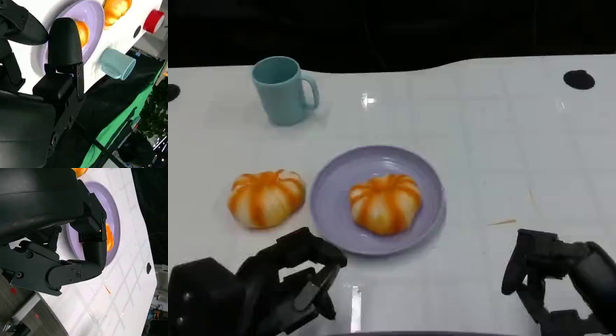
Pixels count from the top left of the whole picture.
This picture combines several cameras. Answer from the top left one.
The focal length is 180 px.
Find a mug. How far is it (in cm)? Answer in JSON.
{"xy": [117, 64], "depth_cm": 55.3}
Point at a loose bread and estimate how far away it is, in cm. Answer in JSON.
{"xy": [117, 4], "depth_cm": 41.5}
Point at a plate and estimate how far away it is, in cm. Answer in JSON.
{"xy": [94, 15], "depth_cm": 40.2}
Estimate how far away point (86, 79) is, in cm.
60.1
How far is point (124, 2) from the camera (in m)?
0.416
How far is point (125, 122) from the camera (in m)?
1.162
